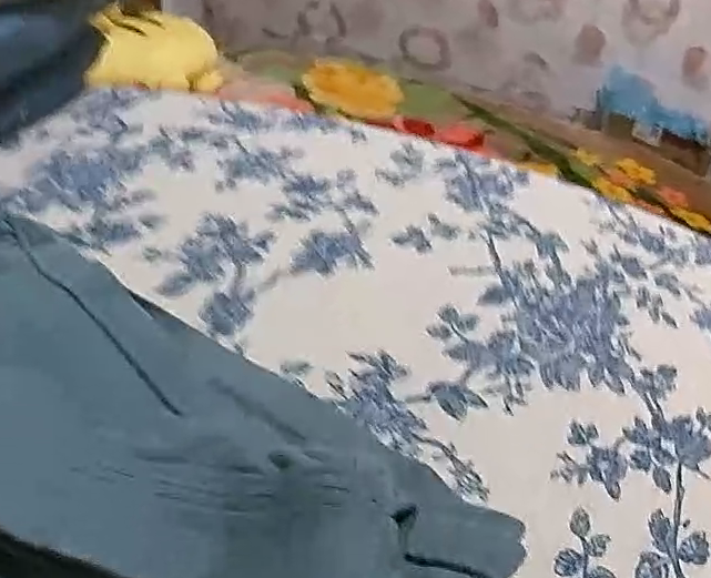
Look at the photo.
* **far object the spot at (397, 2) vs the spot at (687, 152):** spot at (397, 2)
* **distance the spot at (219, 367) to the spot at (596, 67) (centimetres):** 193
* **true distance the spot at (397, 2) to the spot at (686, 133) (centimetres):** 87
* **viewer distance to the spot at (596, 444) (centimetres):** 21
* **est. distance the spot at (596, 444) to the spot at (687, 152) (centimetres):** 171
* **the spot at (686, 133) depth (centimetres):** 170
